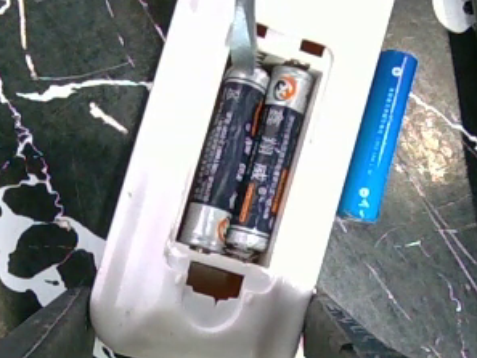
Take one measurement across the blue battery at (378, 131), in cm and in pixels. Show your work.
Real span ≈ 4.3 cm
Opposite edges: (356, 219), (400, 51)
Span in pixels = √((400 − 356)² + (219 − 51)²) = 174 px
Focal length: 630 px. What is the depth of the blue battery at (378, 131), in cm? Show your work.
Depth = focal length × real span / span in pixels = 630 × 4.3 / 174 = 15.6 cm
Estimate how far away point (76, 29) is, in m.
0.151
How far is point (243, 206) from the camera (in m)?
0.141
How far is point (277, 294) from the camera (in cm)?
14.1
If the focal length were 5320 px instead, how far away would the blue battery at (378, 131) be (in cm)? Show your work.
Depth = focal length × real span / span in pixels = 5320 × 4.3 / 174 = 131.5 cm
